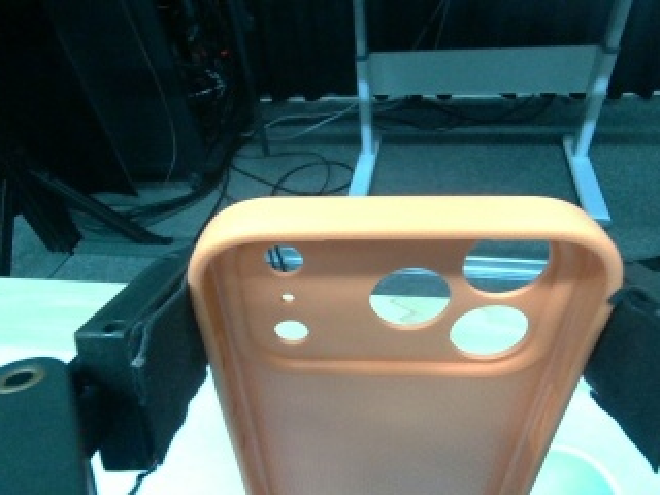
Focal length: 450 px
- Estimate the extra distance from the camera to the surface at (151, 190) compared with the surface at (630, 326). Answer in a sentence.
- That's about 1.6 m.
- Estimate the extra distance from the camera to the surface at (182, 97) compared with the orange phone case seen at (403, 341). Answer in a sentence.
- That's about 1.3 m.
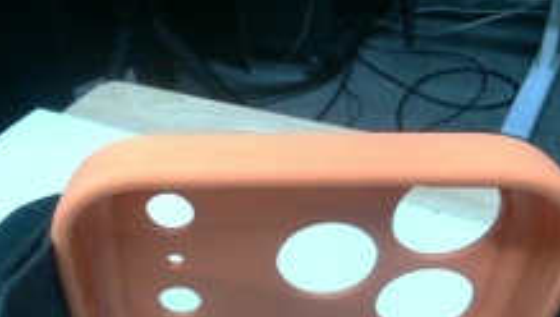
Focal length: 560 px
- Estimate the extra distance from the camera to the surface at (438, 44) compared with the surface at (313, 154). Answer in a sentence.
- That's about 1.8 m.
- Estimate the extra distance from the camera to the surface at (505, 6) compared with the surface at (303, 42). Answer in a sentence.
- That's about 0.3 m.
